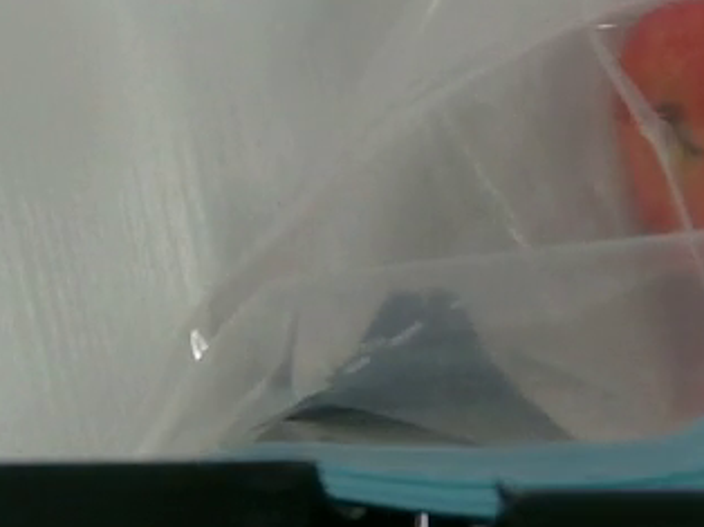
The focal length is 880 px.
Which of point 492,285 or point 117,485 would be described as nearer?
point 117,485

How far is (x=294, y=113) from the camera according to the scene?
20.4 cm

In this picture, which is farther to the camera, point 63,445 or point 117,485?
point 63,445

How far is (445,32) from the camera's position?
203mm

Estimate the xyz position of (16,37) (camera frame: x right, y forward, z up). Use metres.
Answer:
(-0.075, 0.198, 0.051)

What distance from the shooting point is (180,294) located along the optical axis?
0.209 metres

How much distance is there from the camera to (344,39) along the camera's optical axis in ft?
0.663

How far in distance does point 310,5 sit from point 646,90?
8.3 centimetres

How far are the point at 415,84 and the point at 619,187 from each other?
0.056 meters

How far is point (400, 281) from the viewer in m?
0.211

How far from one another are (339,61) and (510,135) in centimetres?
4.4

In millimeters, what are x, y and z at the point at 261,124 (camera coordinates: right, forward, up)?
(-21, 204, 32)

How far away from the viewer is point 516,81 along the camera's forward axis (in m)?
0.206

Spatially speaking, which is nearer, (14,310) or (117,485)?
(117,485)

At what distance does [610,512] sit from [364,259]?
177mm

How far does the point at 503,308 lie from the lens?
0.210m

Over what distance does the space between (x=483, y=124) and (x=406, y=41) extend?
0.027 metres

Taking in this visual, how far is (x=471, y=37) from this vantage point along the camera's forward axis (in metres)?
0.204

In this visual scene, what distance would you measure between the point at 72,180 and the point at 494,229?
99mm

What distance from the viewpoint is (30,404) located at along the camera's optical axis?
0.211 metres

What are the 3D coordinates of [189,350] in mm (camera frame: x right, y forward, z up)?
(-38, 211, -20)
